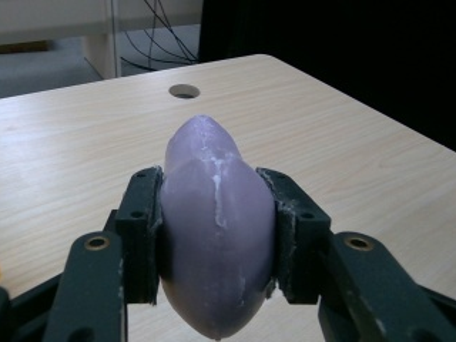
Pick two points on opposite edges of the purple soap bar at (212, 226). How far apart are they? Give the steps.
True size ≈ 2.8 cm
Opposite edges: (164, 224), (272, 230)
Size in the image = √((272 - 164)² + (230 - 224)²) = 108 px
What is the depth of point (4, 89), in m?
2.058
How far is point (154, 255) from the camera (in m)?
0.078
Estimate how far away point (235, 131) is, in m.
0.423
